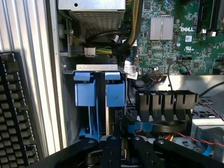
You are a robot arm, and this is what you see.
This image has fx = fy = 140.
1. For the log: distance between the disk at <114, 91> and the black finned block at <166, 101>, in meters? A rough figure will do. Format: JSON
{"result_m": 0.11}
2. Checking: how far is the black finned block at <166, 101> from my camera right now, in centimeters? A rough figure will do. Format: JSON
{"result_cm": 23}
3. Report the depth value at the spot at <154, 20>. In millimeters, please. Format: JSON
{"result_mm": 262}
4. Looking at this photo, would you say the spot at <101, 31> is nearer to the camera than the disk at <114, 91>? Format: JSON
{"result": false}
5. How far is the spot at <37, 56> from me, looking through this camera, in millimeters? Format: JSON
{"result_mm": 301}
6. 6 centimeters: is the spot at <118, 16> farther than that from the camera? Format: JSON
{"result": true}
